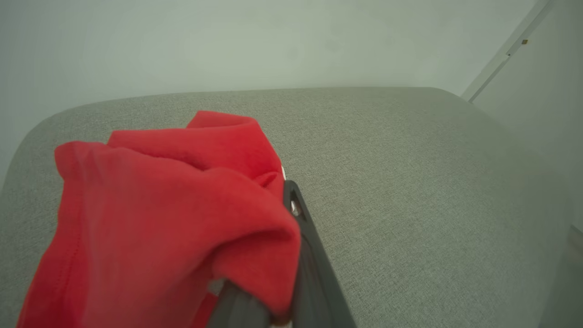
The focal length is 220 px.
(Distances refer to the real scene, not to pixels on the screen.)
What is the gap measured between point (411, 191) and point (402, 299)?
0.449 feet

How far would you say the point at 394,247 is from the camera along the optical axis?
0.747ft

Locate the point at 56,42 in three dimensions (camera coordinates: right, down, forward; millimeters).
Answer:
(-298, -173, 262)

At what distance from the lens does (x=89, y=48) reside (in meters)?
0.28

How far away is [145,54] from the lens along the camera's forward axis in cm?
31.8

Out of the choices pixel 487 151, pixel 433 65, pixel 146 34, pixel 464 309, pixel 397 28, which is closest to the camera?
pixel 464 309

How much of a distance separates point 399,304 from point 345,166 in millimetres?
155

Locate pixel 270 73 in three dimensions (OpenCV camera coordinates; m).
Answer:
(-0.041, -0.202, 0.424)

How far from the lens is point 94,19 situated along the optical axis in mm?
263

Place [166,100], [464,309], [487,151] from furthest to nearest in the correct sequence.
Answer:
[487,151] > [166,100] > [464,309]

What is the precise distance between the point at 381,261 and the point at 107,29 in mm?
431

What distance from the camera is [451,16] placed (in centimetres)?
49.0

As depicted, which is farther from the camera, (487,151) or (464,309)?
(487,151)

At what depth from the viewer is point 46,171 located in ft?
0.57

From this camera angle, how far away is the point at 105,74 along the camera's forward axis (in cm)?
31.4

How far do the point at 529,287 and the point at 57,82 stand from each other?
0.65 metres

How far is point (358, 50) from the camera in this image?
467 mm

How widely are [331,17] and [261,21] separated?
0.420 feet

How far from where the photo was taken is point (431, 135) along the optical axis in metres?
0.37

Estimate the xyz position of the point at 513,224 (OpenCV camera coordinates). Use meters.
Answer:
(0.298, 0.062, 0.287)

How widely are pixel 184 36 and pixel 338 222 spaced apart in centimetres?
33.8

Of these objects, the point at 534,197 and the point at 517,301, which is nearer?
the point at 517,301

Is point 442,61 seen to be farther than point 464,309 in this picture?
Yes
